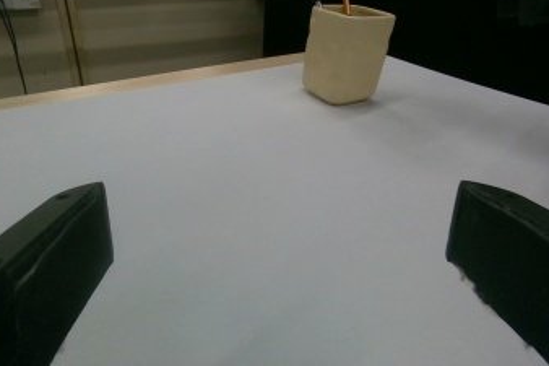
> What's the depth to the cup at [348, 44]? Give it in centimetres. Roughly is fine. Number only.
42
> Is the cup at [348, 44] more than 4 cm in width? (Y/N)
Y.
